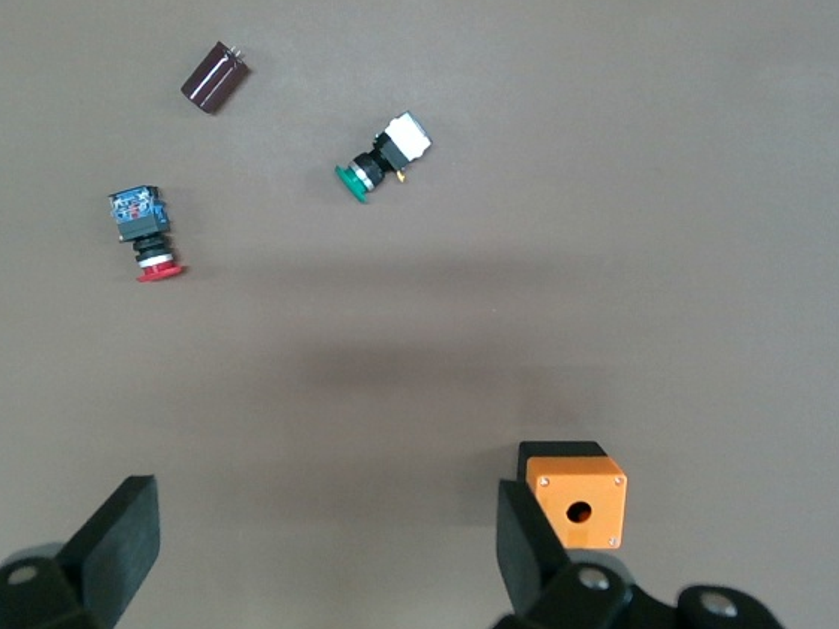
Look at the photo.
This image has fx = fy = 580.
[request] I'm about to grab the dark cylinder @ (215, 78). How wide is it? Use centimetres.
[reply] Around 3.2 centimetres, I'd say.
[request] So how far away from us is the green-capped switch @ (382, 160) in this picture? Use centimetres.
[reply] Estimated at 48.0 centimetres.
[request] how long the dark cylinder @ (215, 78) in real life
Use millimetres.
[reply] 54 millimetres end to end.
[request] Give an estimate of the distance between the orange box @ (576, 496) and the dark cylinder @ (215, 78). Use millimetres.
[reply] Straight line: 464 millimetres.
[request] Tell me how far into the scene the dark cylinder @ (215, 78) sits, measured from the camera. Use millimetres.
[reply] Looks like 464 millimetres.
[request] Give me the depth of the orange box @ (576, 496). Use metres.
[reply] 0.496 metres, roughly.
